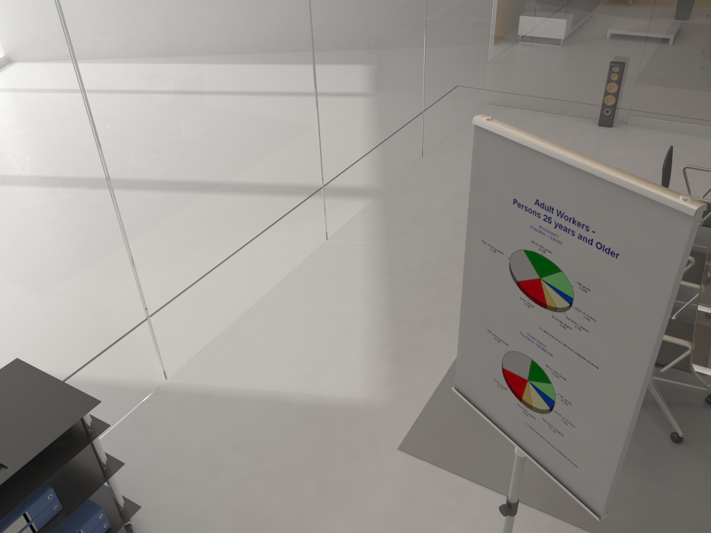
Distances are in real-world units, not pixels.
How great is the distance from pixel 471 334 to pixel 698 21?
5.81 metres

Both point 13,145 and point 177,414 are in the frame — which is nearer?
point 13,145

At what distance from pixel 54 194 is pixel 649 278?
2.54 metres

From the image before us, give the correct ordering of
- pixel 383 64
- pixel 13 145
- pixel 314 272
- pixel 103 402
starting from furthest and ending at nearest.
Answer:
pixel 383 64 > pixel 314 272 > pixel 103 402 > pixel 13 145

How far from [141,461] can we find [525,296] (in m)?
2.49

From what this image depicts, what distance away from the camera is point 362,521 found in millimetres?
3008

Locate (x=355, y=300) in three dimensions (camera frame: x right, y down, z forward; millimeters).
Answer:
(3, 246, 4493)

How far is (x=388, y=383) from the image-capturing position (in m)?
3.78

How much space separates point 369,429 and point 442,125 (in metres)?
4.21

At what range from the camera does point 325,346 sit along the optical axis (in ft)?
13.4

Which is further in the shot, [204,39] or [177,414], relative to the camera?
[177,414]

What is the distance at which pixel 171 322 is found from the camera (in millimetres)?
3761

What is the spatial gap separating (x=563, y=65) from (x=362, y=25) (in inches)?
131

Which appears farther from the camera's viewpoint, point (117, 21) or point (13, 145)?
point (117, 21)

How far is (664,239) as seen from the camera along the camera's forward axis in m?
1.34

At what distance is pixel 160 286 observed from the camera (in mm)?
3603

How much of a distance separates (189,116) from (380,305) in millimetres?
1858

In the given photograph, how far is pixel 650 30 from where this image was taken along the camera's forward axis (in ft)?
21.2

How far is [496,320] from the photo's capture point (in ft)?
6.38

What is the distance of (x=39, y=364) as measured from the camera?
119 inches

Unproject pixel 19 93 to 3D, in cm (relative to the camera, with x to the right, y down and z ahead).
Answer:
(-141, -72, 258)

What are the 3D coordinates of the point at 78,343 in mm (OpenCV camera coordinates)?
(-1433, 401, 3190)

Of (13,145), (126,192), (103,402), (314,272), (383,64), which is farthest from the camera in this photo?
(383,64)
